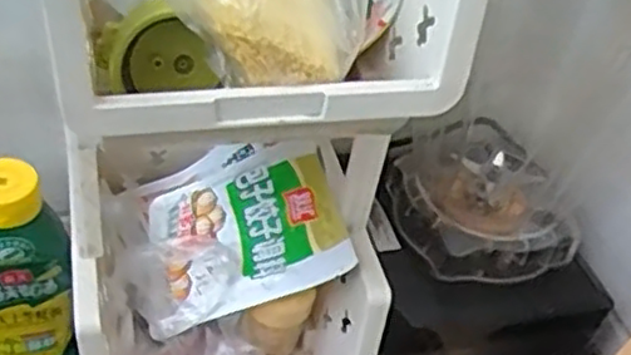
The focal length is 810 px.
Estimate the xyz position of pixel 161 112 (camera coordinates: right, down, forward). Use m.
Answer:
(-0.070, -0.030, 0.367)

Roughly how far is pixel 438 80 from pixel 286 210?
0.204 metres

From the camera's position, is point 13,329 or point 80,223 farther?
point 13,329

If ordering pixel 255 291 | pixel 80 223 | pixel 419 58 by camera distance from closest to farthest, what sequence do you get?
1. pixel 419 58
2. pixel 80 223
3. pixel 255 291

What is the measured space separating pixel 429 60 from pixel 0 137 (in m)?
0.445

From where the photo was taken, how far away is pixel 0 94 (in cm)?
67.6

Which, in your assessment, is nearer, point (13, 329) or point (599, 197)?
point (13, 329)

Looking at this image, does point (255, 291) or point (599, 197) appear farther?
point (599, 197)

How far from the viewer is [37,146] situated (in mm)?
723

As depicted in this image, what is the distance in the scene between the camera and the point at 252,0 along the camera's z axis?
0.370 m

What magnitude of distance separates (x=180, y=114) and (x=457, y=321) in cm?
39.8

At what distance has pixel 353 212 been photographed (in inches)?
21.17

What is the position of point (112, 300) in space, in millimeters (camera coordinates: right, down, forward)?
(-140, 84, 542)

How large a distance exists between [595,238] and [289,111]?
47.7 centimetres

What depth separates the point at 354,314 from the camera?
1.798 feet

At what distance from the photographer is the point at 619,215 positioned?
0.759m

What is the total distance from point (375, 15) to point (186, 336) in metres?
0.253

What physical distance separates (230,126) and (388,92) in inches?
3.03

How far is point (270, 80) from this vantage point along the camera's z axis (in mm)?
381

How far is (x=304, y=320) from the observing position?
57.9 centimetres

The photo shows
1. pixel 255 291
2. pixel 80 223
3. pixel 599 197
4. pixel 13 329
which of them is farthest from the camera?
pixel 599 197

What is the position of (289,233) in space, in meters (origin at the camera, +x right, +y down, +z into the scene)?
(-0.019, 0.040, 0.565)

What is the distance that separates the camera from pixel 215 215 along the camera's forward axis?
1.966 feet
